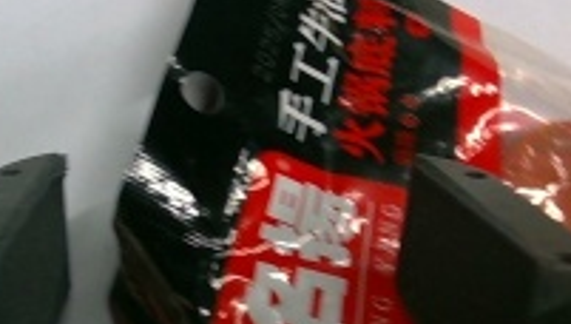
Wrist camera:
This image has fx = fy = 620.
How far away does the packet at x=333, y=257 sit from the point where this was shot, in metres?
0.11 metres
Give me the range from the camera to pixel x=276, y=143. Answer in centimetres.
12 centimetres
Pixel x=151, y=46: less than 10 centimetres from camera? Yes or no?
no
